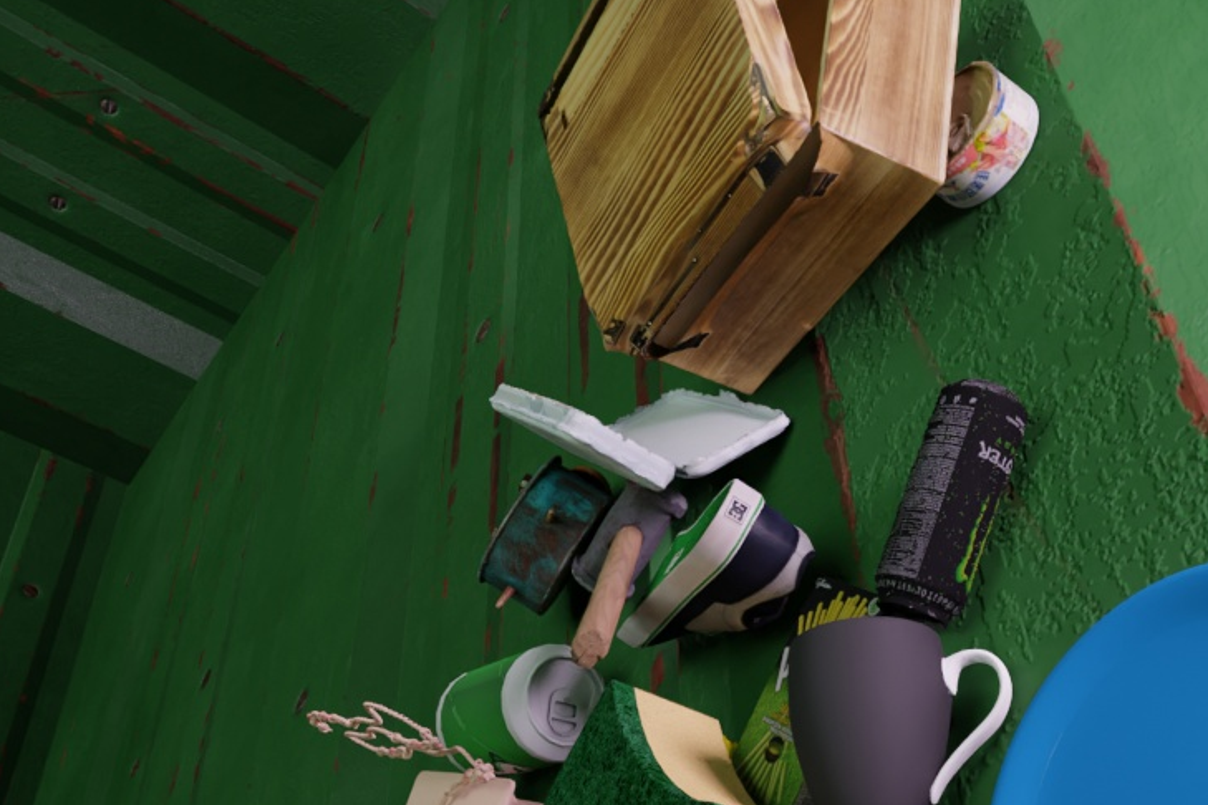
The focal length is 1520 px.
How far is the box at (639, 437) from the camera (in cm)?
113.8
